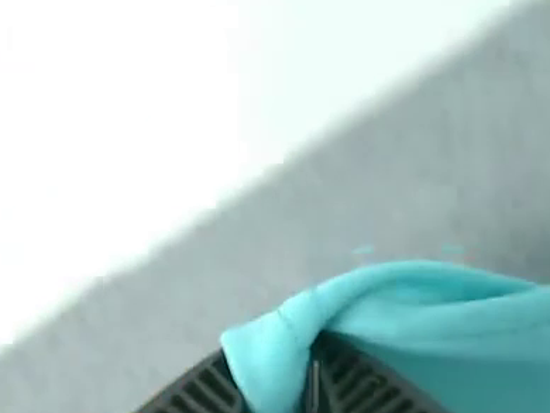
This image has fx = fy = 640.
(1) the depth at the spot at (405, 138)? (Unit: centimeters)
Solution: 49.7 centimeters
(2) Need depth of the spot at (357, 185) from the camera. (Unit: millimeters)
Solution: 490 millimeters
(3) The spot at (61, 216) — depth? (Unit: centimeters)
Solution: 48.7 centimeters
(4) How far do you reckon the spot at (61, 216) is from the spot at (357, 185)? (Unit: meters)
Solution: 0.223 meters
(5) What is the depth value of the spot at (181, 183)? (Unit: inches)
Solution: 20.1 inches
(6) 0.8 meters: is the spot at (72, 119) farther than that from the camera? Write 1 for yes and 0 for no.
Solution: 0
